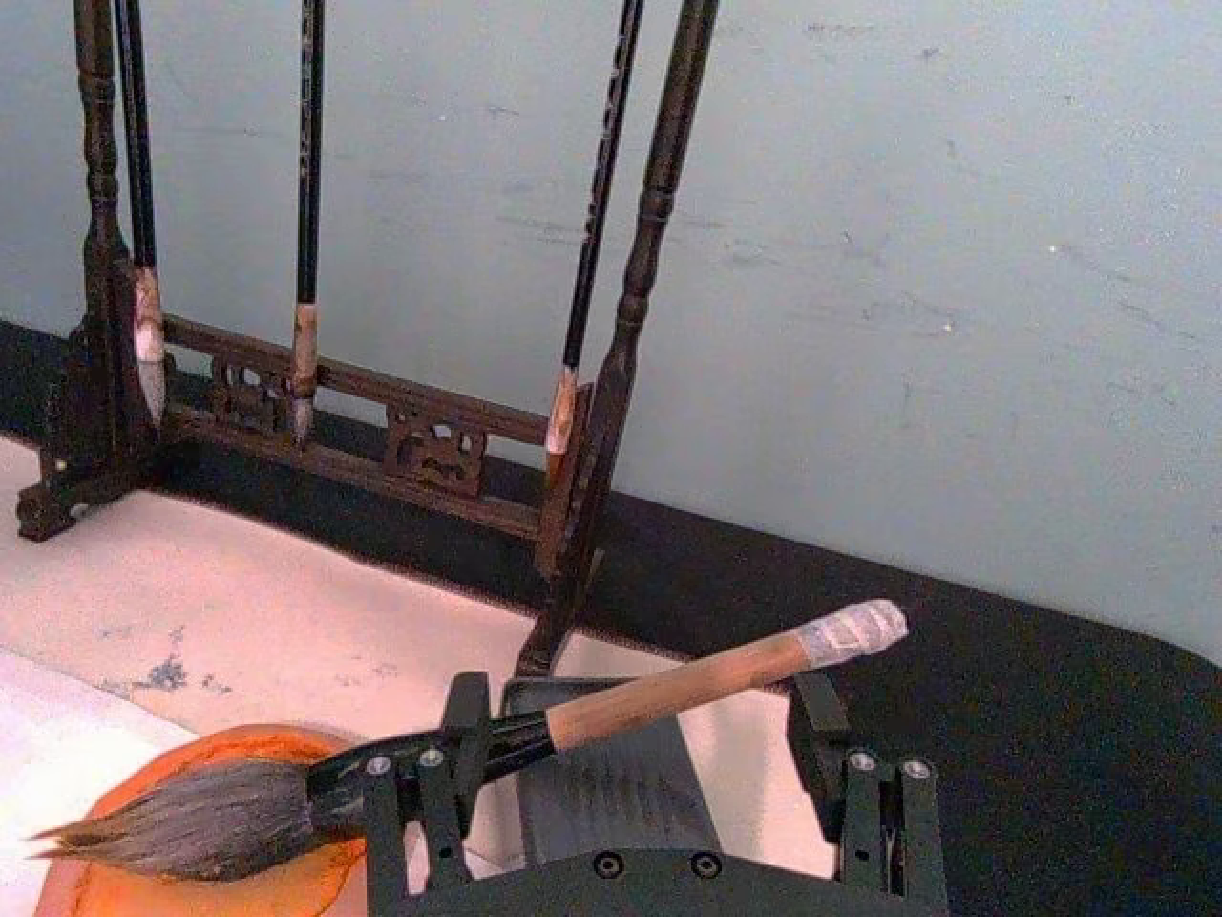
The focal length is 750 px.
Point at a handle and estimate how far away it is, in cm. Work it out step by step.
Location: (863, 629)
Opposite edges: (548, 728), (901, 617)
Apparent size = sqrt((901 - 548)^2 + (728 - 617)^2) = 370 px
Physical size ≈ 11.3 cm
Distance from the camera = focal length * physical size / apparent size = 750 * 11.3 / 370 = 22.9 cm
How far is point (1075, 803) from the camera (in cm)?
32.7
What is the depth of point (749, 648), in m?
0.235
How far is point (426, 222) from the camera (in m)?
0.479
